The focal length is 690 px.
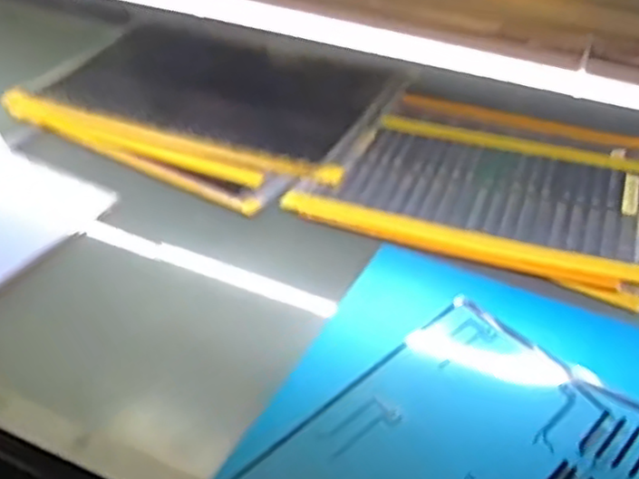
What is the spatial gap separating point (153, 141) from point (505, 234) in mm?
612

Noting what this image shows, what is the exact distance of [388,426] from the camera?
74.4cm

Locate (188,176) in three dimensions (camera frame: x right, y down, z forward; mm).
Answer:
(-207, -103, 1157)

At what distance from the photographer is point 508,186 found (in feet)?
3.43

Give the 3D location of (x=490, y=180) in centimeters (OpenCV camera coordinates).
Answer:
(26.9, -9.2, 106.1)

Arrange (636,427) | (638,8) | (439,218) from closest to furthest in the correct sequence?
(636,427) → (638,8) → (439,218)

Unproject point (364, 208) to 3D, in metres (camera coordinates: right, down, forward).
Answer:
(0.068, -0.046, 1.023)

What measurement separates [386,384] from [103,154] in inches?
26.72

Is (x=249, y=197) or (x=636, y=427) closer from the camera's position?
(x=636, y=427)

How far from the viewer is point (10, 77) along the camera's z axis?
6.015 feet

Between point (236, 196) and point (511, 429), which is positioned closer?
point (511, 429)

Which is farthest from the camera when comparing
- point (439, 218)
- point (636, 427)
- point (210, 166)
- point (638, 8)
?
point (210, 166)

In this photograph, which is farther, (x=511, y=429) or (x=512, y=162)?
(x=512, y=162)

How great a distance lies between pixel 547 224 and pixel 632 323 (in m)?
0.20

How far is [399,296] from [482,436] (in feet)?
0.81

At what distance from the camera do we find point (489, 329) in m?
0.88

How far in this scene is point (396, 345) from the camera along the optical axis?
87.8 centimetres

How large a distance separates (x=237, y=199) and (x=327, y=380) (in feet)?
1.13

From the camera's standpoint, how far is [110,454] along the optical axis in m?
0.77

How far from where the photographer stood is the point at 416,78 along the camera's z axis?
50.30 inches

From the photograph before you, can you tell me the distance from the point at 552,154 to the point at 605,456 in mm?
560

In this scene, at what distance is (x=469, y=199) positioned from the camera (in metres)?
1.03

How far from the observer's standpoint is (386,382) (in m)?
0.78
